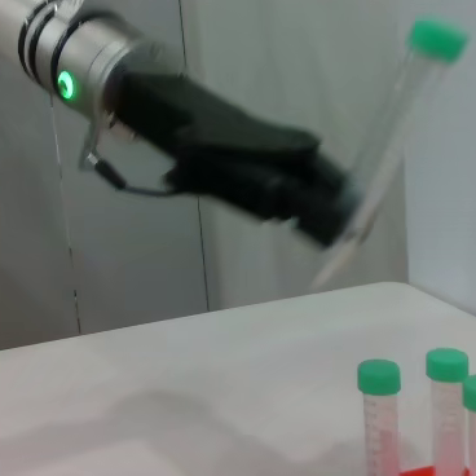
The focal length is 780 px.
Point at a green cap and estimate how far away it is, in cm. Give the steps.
Position in the image: (380, 379)
Endpoints: (358, 377), (400, 377)
Apparent size = 400 - 358 = 42 px
True size ≈ 2.1 cm
Distance = focal length · true size / apparent size = 780 · 2.1 / 42 = 39.0 cm
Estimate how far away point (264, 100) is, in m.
1.741
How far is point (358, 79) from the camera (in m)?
1.351
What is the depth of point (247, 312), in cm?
90.1
